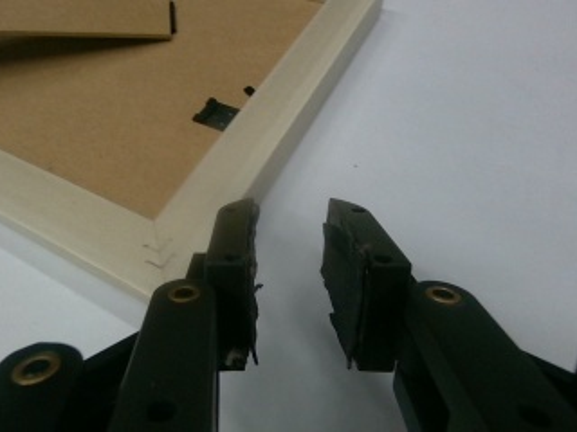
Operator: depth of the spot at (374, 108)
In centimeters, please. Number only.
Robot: 18.7
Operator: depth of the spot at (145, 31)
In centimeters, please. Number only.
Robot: 19.0
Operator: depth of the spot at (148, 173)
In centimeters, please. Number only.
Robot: 14.6
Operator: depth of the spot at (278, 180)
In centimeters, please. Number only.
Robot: 16.4
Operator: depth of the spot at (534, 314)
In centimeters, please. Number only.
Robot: 13.5
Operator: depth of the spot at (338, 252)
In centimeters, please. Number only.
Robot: 9.3
